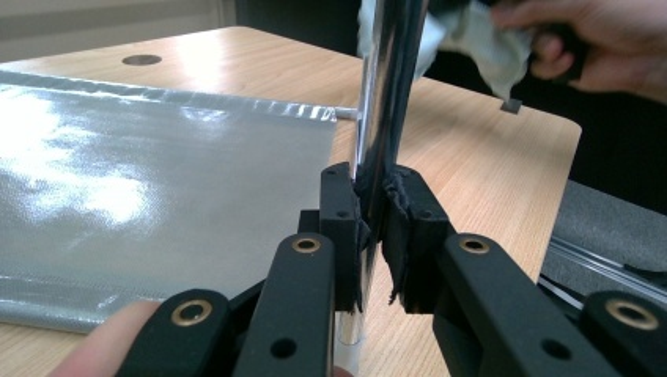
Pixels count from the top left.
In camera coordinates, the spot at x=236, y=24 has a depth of 1603 mm.
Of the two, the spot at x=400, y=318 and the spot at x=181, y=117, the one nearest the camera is the spot at x=400, y=318.
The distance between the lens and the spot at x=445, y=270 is 74 mm.
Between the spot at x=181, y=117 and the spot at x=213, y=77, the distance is 115 mm.
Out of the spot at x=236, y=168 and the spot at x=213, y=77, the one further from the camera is the spot at x=213, y=77.
